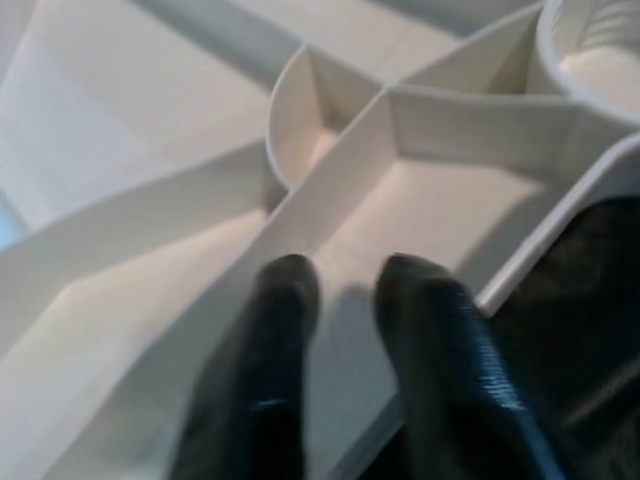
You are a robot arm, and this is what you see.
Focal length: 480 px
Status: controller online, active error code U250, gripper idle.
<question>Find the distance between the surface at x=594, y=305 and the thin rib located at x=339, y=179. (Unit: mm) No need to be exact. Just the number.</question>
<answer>67</answer>
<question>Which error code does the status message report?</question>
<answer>The status message reports error code U250.</answer>
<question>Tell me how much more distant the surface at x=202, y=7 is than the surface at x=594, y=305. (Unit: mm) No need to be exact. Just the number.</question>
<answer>63</answer>
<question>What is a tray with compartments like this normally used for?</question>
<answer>Sorting and holding small items</answer>
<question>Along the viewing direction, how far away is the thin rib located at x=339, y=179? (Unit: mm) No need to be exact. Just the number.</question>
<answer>128</answer>
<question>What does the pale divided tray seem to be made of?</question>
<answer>It seems to be made of molded plastic.</answer>
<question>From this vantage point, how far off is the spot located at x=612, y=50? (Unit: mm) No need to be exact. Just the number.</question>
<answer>130</answer>
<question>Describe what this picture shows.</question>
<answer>Two dark gripper fingers reach over an empty, pale tray split into compartments by thin walls, with a dark area at the lower right.</answer>
